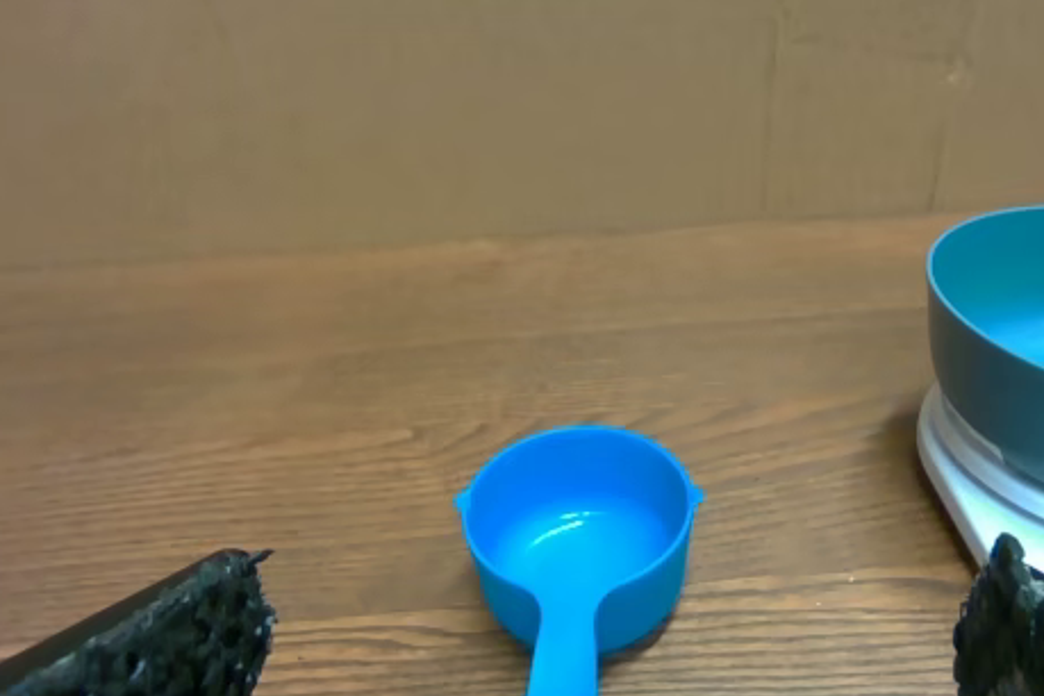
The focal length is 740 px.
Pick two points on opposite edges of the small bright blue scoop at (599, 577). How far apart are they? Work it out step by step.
Physical span ≈ 7.1 cm
Edges: (490, 606), (686, 554)
Span in pixels = √((686 − 490)² + (606 − 554)²) = 203 px
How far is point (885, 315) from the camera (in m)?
0.478
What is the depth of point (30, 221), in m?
0.577
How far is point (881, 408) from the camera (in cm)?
39.6
